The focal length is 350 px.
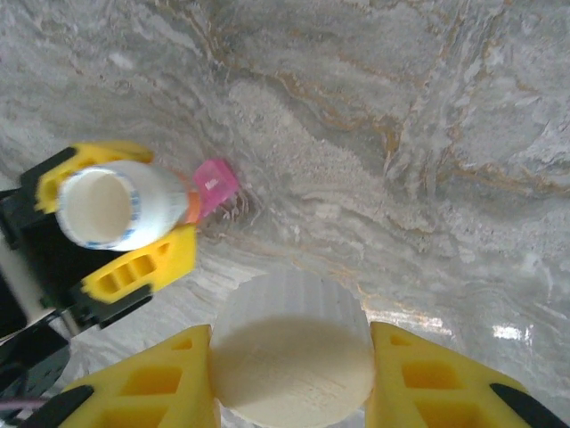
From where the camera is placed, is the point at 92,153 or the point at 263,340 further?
the point at 92,153

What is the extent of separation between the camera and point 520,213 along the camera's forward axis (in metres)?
0.273

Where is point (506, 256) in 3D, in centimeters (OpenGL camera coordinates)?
(18.0, -3.4, -28.3)

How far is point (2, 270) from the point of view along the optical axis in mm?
194

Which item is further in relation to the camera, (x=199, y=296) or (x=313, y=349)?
(x=199, y=296)

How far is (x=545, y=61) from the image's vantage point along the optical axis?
0.807 ft

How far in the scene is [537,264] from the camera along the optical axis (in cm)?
27.6

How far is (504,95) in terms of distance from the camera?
0.259m

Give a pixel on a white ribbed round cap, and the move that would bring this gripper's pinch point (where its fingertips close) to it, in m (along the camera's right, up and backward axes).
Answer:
(293, 342), offset (0.000, 0.008, 0.019)

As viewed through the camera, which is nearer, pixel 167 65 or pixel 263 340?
pixel 263 340

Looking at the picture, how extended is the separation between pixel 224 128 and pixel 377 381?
0.316 meters

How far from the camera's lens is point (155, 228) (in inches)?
6.27

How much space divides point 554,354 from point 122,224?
343 millimetres

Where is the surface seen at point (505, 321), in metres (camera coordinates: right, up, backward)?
(0.187, -0.091, -0.294)

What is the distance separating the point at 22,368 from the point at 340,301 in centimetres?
29.1

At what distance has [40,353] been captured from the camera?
269mm

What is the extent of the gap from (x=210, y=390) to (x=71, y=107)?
45.5 cm

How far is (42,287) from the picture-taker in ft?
0.650
